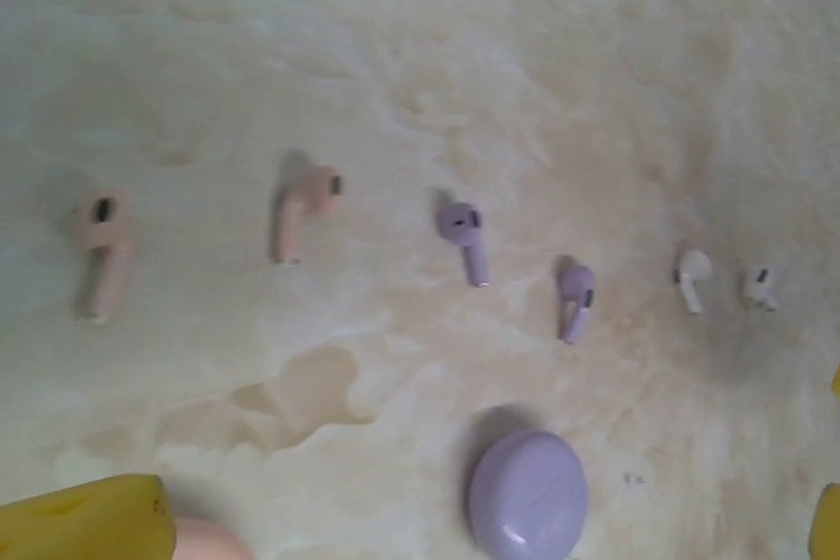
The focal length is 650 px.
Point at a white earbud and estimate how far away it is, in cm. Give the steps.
Position in the image: (696, 267)
Opposite edges: (685, 303), (699, 251)
Size in pixels = sqrt((699 - 685)^2 + (303 - 251)^2) = 54 px
Physical size ≈ 2.8 cm
Depth = focal length * physical size / size in pixels = 650 * 2.8 / 54 = 33.7 cm
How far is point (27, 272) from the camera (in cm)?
15.1
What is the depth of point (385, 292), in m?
0.216
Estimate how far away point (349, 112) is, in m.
0.216
